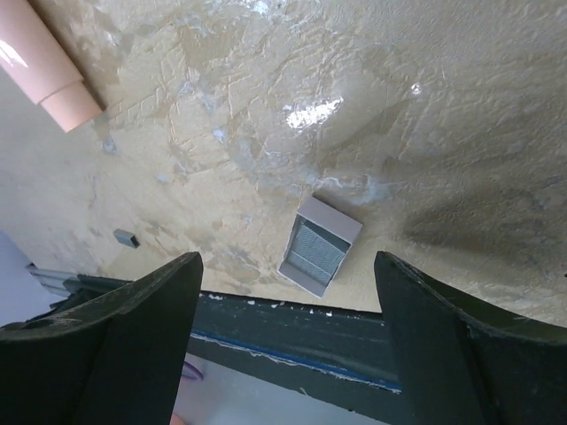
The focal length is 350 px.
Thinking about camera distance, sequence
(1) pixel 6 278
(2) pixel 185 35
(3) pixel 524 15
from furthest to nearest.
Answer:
(1) pixel 6 278, (2) pixel 185 35, (3) pixel 524 15

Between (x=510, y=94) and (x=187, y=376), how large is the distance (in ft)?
1.695

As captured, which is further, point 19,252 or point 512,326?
point 19,252

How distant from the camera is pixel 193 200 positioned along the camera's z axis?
0.746ft

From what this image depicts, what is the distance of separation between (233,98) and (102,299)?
0.340 feet

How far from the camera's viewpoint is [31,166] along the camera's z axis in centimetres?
34.7

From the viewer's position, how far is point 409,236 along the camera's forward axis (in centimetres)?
15.3

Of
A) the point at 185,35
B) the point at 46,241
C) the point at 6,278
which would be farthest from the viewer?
the point at 6,278

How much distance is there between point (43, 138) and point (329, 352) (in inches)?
11.42

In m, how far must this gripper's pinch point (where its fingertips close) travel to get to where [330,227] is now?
0.025

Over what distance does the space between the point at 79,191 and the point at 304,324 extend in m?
0.242

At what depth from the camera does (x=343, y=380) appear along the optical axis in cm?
25.3

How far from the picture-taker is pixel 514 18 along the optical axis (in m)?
0.091

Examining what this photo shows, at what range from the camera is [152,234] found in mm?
292

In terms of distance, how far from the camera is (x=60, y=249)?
483mm

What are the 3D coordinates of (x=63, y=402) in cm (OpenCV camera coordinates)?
(-4.1, 3.3, 6.2)

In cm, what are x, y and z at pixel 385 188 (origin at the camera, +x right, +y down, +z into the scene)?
(3.9, -1.2, 14.5)

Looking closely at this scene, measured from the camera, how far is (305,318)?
0.774ft

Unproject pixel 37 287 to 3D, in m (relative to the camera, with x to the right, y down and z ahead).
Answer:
(-0.511, 0.140, 0.695)

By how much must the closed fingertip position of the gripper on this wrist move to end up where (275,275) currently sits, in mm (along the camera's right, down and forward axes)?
(-9, 20, 82)

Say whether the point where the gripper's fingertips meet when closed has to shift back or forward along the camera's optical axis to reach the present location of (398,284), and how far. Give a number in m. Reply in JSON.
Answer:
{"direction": "back", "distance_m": 0.032}

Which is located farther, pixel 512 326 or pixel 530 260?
pixel 530 260

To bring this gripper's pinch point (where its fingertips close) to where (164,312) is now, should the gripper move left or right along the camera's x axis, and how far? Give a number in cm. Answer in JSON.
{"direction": "left", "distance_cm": 3.7}

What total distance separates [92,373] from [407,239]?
128 mm

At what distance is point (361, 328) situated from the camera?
209 millimetres

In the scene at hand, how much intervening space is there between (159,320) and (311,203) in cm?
8.8

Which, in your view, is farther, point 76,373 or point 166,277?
point 166,277
